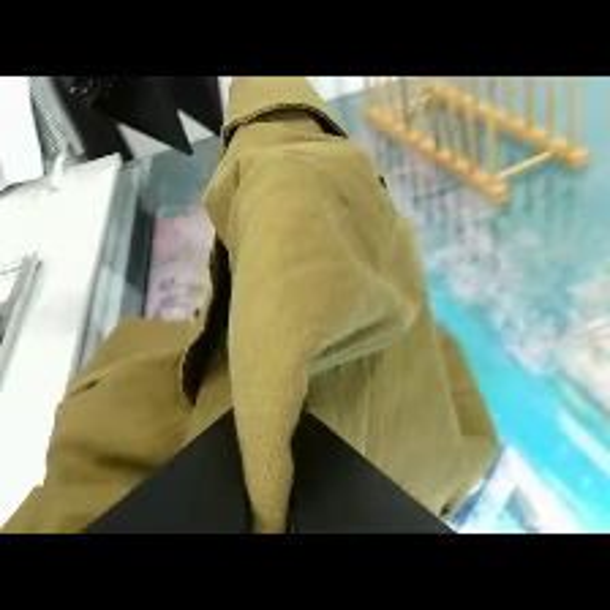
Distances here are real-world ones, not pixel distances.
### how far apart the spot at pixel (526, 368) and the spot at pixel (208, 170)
25.3 in.

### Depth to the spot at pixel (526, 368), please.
20.1 in.

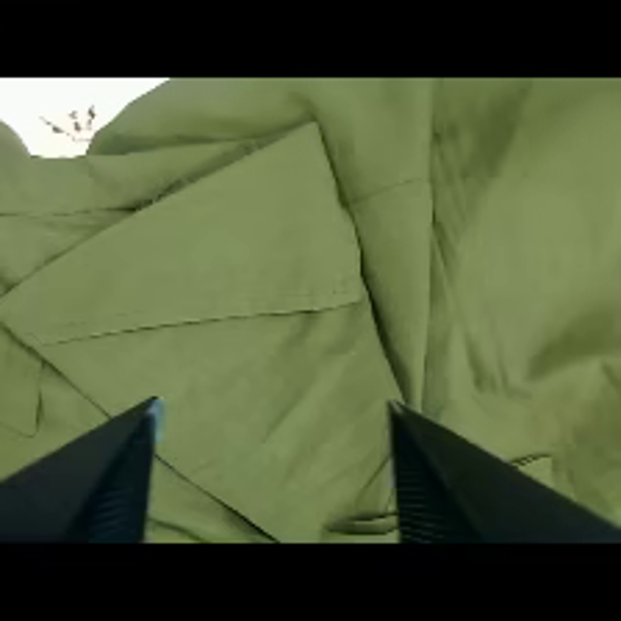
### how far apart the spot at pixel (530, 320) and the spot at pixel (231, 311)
6.2 in.

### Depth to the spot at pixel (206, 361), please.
13.7 in.

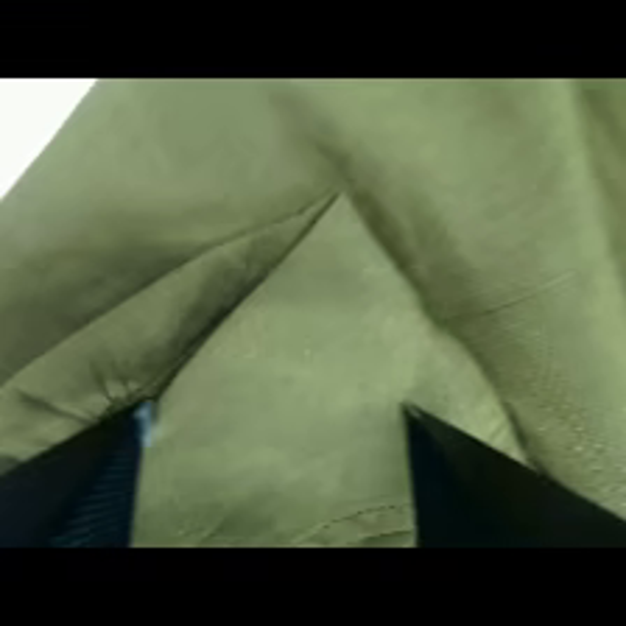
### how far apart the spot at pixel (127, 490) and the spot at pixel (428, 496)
3.3 in.

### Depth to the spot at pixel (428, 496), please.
7.0 in.

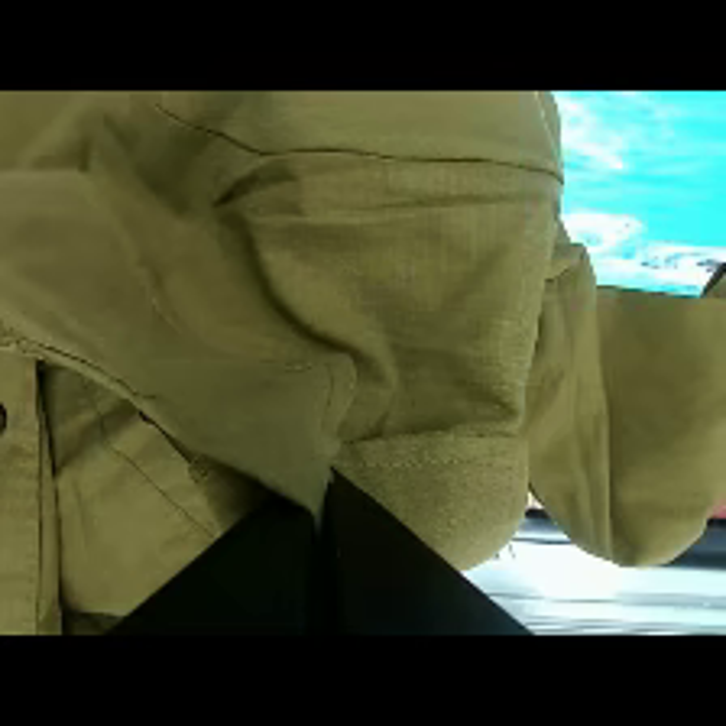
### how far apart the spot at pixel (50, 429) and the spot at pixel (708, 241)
12.2 in.

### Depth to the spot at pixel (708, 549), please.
14.2 in.

